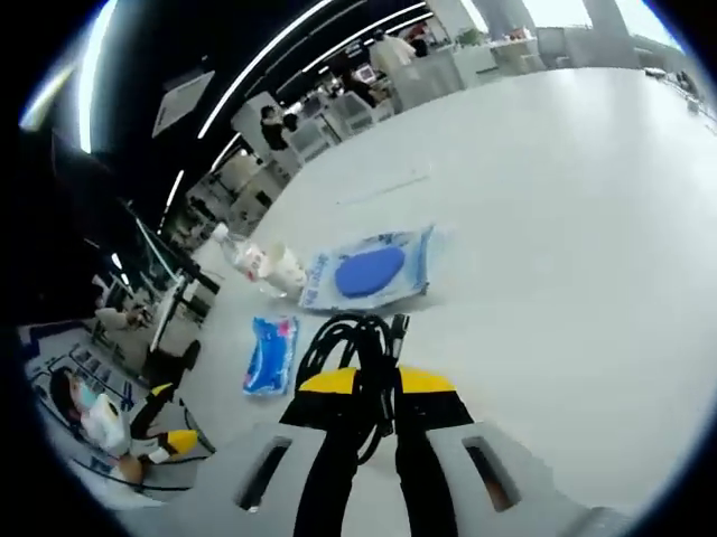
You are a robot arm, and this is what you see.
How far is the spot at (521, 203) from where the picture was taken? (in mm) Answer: Maybe 256 millimeters.
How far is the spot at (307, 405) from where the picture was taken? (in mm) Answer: Maybe 69 millimeters.
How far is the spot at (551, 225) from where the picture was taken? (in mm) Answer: Maybe 211 millimeters.
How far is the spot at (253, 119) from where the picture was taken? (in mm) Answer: Maybe 4219 millimeters.
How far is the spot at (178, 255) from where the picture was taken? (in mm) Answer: Maybe 671 millimeters.
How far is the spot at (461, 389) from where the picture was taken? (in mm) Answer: Maybe 174 millimeters.
